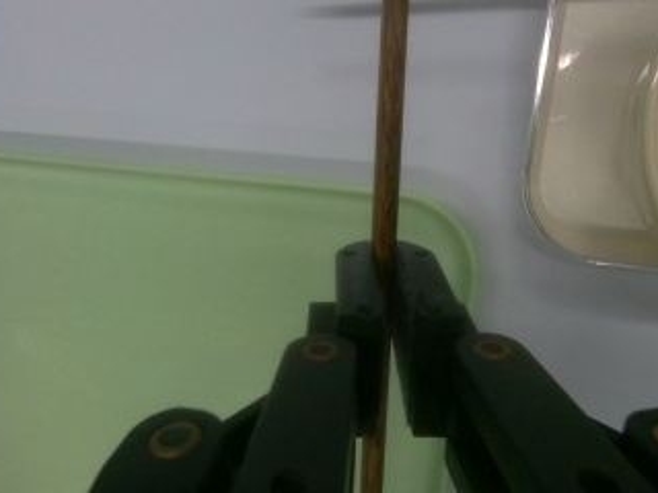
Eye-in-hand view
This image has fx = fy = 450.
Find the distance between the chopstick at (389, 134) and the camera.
9.1 centimeters

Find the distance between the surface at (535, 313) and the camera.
18.9 centimeters

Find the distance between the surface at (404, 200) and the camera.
18.8 centimeters

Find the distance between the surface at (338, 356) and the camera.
6.8 centimeters

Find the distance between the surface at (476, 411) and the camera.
6.1 centimeters

